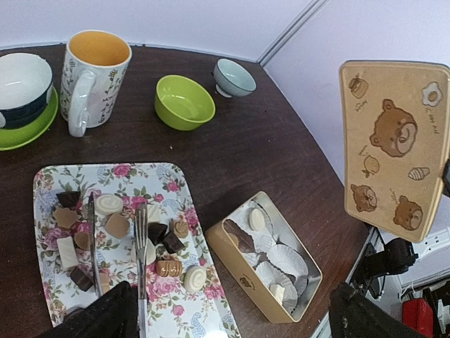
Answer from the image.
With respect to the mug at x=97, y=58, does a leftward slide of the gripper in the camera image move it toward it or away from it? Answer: toward it
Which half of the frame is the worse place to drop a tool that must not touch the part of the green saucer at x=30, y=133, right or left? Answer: left
